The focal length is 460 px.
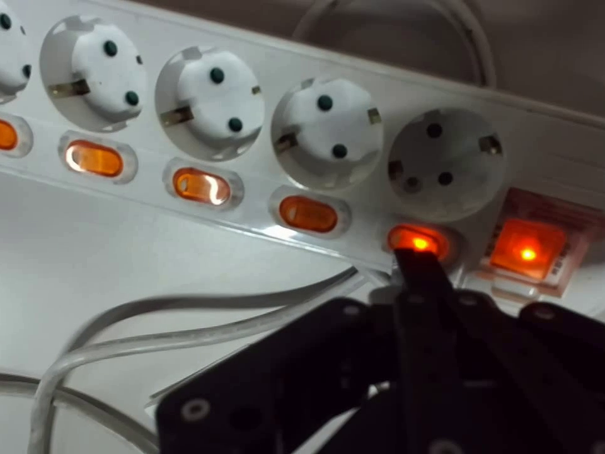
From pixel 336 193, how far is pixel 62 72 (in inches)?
4.39

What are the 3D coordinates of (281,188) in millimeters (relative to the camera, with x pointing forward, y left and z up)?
(172, 8, 14)

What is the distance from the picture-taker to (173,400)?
0.292 ft

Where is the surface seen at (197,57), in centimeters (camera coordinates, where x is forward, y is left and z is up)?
(17.0, 3.7, 6.1)

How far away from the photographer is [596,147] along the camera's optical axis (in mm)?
146

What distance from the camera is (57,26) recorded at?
0.165 m

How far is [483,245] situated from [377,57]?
9.0cm

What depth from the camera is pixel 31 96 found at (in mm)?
176

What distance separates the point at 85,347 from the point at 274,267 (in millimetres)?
115

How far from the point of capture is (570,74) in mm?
188

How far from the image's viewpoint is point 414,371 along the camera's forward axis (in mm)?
89

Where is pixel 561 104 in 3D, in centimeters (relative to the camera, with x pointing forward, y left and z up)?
(19.2, -11.1, 5.3)

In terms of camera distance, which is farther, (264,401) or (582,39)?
(582,39)

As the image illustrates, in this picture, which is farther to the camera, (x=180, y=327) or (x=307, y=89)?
(x=180, y=327)

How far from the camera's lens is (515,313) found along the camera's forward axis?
170 mm

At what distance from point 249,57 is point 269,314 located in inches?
4.98

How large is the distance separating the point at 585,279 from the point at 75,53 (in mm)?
208

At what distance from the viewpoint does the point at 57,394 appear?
280mm

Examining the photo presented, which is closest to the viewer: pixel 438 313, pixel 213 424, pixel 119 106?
pixel 213 424

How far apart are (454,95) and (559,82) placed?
0.073m

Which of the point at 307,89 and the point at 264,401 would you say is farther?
the point at 307,89

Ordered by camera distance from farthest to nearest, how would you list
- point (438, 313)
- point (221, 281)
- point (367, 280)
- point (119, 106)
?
point (221, 281)
point (367, 280)
point (119, 106)
point (438, 313)

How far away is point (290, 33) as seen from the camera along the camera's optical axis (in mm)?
196
